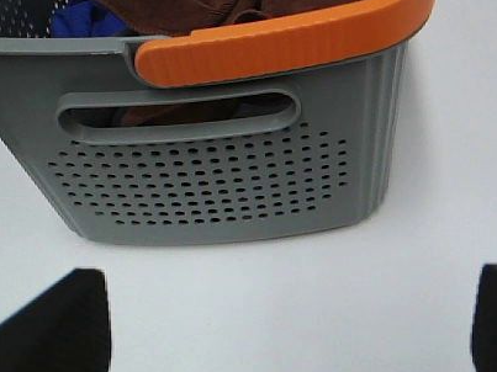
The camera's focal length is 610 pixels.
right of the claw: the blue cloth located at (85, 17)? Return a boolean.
false

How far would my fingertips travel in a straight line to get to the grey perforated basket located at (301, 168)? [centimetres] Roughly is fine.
It measures 23 cm.

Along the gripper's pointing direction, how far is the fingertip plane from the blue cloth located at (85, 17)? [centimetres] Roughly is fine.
Estimated 37 cm.

